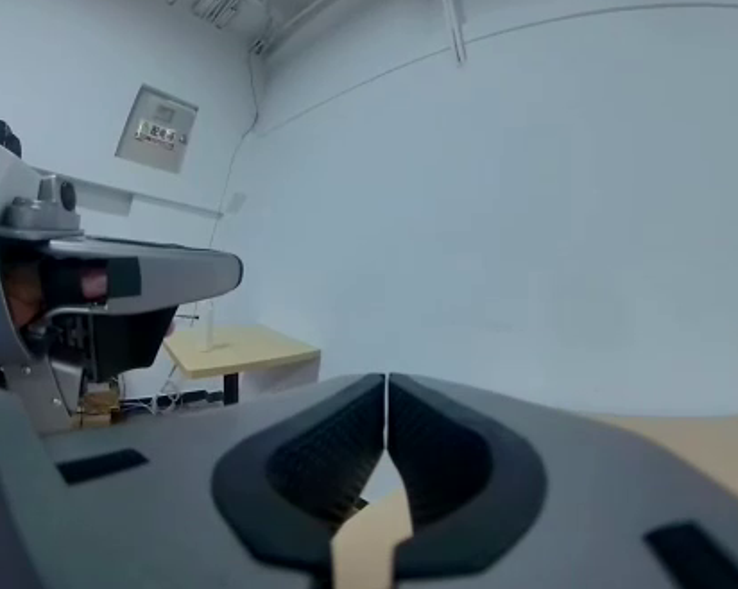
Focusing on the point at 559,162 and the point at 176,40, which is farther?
the point at 176,40

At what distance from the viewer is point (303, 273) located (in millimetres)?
1213

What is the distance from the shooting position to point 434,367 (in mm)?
830

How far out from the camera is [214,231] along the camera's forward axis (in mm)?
1611

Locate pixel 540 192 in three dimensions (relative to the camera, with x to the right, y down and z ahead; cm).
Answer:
(46.3, -26.3, 61.2)

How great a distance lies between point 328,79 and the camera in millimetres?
1148

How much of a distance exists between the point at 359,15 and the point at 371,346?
1.734 metres

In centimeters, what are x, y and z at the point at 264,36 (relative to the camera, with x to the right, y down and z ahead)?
(-83.2, -186.2, 139.5)

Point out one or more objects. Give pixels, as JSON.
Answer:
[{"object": "table", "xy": [373, 541]}]

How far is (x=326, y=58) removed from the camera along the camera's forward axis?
117.1 centimetres

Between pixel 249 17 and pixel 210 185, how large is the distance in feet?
4.142

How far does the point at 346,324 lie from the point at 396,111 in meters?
0.861

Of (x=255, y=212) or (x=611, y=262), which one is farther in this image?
(x=255, y=212)

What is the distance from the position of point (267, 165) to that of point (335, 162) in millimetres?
610

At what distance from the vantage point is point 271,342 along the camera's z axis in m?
1.150

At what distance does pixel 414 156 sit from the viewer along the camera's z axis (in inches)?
33.66

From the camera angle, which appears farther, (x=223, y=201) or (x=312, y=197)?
(x=223, y=201)

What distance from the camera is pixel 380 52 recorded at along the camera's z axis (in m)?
0.940
